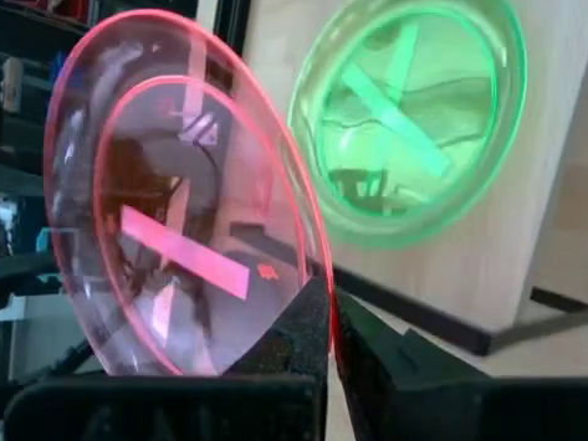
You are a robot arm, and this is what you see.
I want the depth gap: how far behind the surface at (162,163) is the surface at (286,35)? Answer: In this image, the surface at (286,35) is behind the surface at (162,163) by roughly 0.391 m.
In this picture, how far from the camera is the surface at (279,268)? Answer: The camera is separated from the surface at (279,268) by 0.141 m.
As seen in the photo, which lies farther from the camera: the surface at (576,347) or the surface at (236,388)? Answer: When the surface at (576,347) and the surface at (236,388) are compared by camera distance, the farther is the surface at (576,347).
what is distance of the surface at (440,45) to the camera Answer: The distance between the camera and the surface at (440,45) comes out to 0.226 m.
Report the depth value at the surface at (354,163). Answer: Looking through the camera, the surface at (354,163) is about 0.269 m away.
